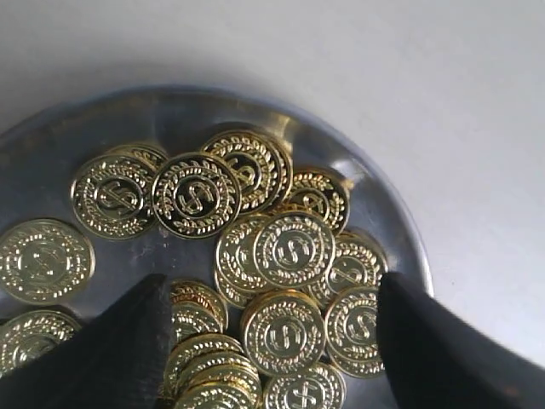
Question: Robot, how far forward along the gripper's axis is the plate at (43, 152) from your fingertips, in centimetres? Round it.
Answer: I'd say 5 cm.

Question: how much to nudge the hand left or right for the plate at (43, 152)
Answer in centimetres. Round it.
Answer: 8 cm left, approximately.

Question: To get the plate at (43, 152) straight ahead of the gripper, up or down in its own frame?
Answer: Move the gripper up.

